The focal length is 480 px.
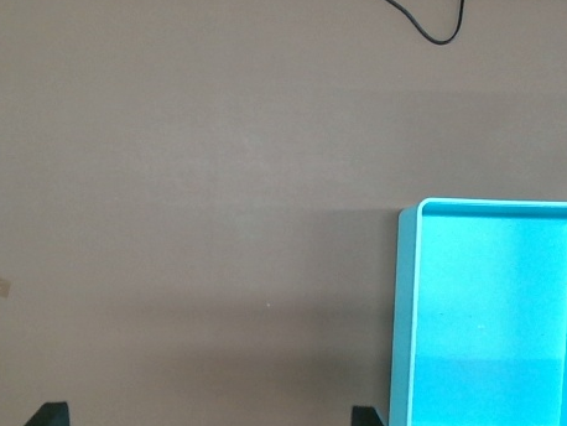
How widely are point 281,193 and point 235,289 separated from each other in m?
0.14

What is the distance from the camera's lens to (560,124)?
63.7 cm

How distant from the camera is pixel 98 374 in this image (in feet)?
1.96

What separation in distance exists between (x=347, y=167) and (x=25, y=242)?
0.43 meters

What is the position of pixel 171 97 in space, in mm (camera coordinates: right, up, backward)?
(-143, 147, -611)

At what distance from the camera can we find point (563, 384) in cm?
62.4

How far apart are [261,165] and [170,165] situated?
117 millimetres

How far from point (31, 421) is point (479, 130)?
619mm

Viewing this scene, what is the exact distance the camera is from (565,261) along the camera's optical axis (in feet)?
2.07

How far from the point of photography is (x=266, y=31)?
619 mm

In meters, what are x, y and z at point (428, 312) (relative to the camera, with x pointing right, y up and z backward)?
(0.185, -0.128, -0.621)

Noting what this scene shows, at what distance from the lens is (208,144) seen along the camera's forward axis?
0.61 meters

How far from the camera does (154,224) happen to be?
23.88 inches

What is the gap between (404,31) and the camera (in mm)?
628

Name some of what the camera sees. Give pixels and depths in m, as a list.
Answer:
- bin (405,317): 0.564 m
